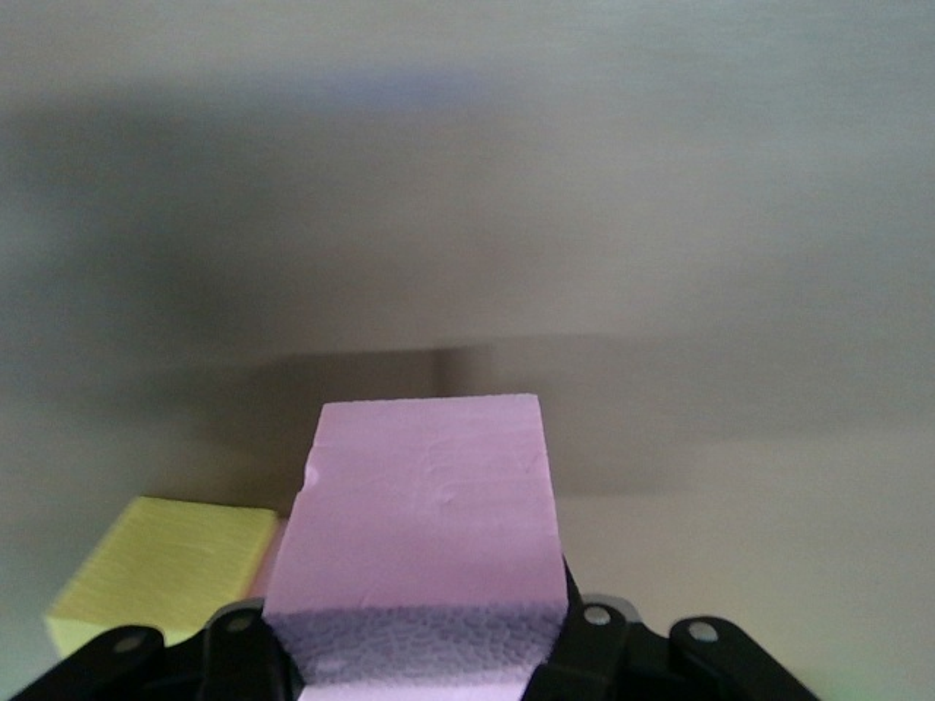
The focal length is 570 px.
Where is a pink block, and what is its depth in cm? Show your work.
Location: (420, 570)
Opposite edges: (282, 546), (556, 537)
Size in pixels = √((556 - 282)² + (546 - 537)²) = 274 px
Actual size ≈ 5.8 cm
Distance = focal length · actual size / size in pixels = 570 · 5.8 / 274 = 12.1 cm
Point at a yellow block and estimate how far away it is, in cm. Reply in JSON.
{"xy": [173, 561], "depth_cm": 21.0}
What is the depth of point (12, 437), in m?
0.230
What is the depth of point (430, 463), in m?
0.136
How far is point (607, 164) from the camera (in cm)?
17.0
